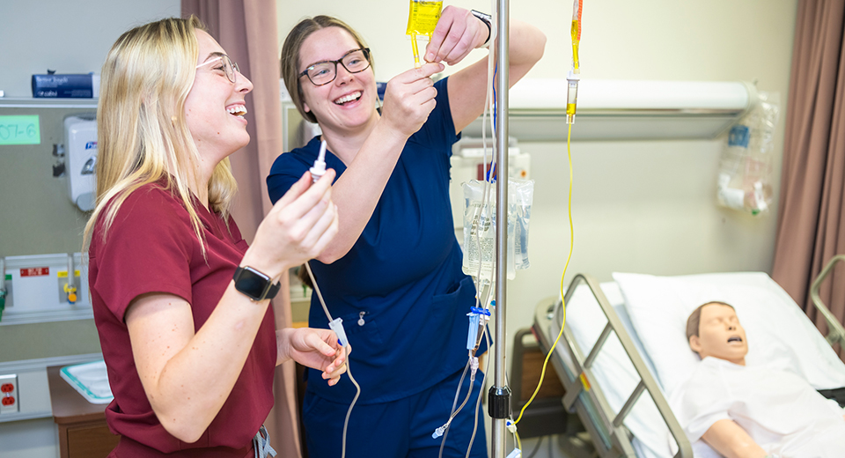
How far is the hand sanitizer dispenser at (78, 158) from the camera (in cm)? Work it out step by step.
Opposite edges: (81, 116), (81, 210)
Physical span ≈ 30.7 cm
Span in the image = 210 − 116 = 94 px
Focal length ≈ 590 px
Distance = focal length × physical span ÷ span in the image = 590 × 30.7 ÷ 94 = 192.7 cm
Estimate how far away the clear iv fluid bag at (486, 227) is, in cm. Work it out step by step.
Opposite edges: (509, 178), (509, 279)
Physical span ≈ 20.7 cm
Span in the image = 279 − 178 = 101 px
Distance = focal length × physical span ÷ span in the image = 590 × 20.7 ÷ 101 = 120.9 cm
